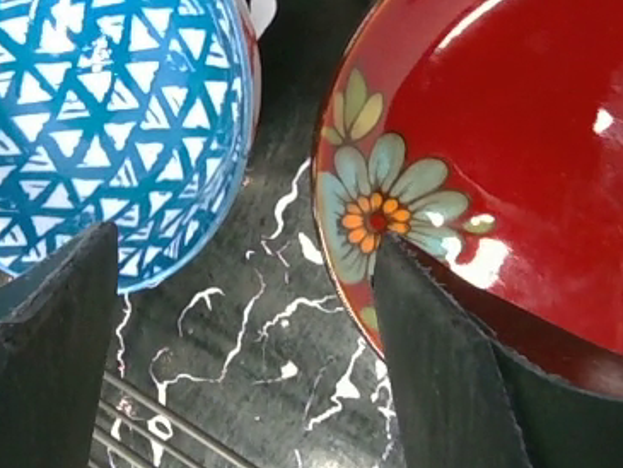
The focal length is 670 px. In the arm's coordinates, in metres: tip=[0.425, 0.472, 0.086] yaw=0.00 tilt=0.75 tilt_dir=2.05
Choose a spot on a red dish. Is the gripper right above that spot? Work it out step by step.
Red dish: at (557, 108)
Going straight down, the gripper lands at: (306, 184)
Error right in the picture ≈ 0.064 m
Error up in the picture ≈ 0.023 m
Picture right, in the arm's axes = (cos(yaw), sin(yaw)) = (cos(0.00), sin(0.00)) = (1.000, 0.000)
Picture up, in the arm's axes = (-sin(yaw), cos(yaw)) = (0.000, 1.000)
Move = error right × picture right + error up × picture up = 0.064 × (1.000, 0.000) + 0.023 × (0.000, 1.000) = (0.064, 0.023) m
Target = tip + move = (0.425, 0.472) + (0.064, 0.023) = (0.489, 0.495) m
Length of the move = √(0.064² + 0.023²) = 0.068 m
Lined up (within 0.02 m)? 0.068 ≥ 0.02, so no
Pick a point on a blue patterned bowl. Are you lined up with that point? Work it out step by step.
Blue patterned bowl: at (67, 67)
Going straight down, the gripper lands at: (306, 184)
Error right in the picture ≈ -0.083 m
Error up in the picture ≈ 0.030 m
Picture right, in the arm's axes = (cos(yaw), sin(yaw)) = (cos(0.00), sin(0.00)) = (1.000, 0.000)
Picture up, in the arm's axes = (-sin(yaw), cos(yaw)) = (0.000, 1.000)
Move = error right × picture right + error up × picture up = -0.083 × (1.000, 0.000) + 0.030 × (0.000, 1.000) = (-0.083, 0.030) m
Target = tip + move = (0.425, 0.472) + (-0.083, 0.030) = (0.342, 0.502) m
Length of the move = √((-0.083)² + 0.030²) = 0.088 m
Lined up (within 0.02 m)? 0.088 ≥ 0.02, so no
